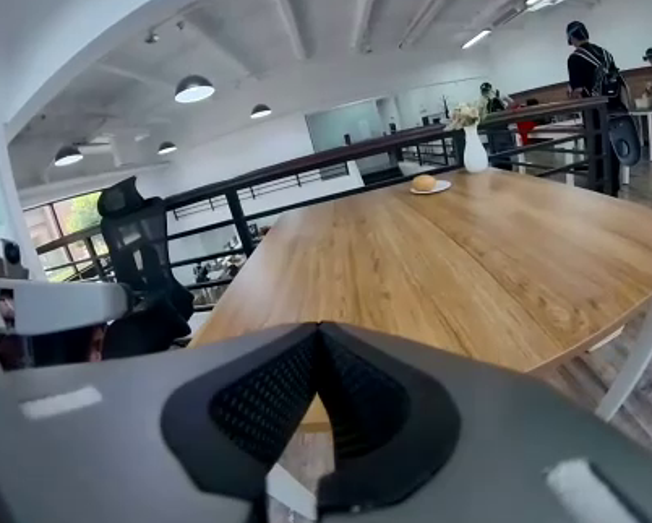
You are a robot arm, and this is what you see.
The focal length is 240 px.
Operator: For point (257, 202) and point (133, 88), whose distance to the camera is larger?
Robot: Point (257, 202)
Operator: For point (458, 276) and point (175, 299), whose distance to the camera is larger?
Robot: Point (175, 299)
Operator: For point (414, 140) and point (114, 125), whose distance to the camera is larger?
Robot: Point (114, 125)
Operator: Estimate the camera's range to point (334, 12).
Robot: ~332 cm
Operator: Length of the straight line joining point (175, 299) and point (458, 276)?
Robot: ~127 cm
